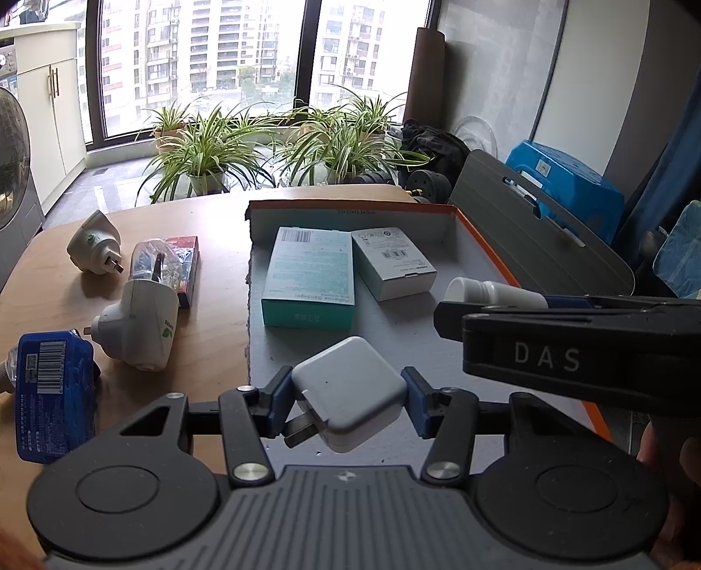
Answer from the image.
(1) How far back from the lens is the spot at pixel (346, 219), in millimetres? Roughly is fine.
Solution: Roughly 331 mm from the viewpoint.
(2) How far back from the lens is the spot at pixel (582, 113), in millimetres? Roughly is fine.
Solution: Roughly 779 mm from the viewpoint.
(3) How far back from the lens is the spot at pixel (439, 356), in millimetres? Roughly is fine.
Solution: Roughly 255 mm from the viewpoint.
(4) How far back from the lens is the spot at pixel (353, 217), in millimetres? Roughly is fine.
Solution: Roughly 332 mm from the viewpoint.
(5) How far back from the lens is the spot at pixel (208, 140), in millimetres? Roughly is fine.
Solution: Roughly 975 mm from the viewpoint.
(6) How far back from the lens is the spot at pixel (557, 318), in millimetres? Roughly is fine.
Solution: Roughly 80 mm from the viewpoint.
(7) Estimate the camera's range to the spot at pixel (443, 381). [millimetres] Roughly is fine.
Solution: Depth: 238 mm.
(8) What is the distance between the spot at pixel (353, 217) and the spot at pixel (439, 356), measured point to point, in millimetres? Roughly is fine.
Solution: It's about 167 mm.
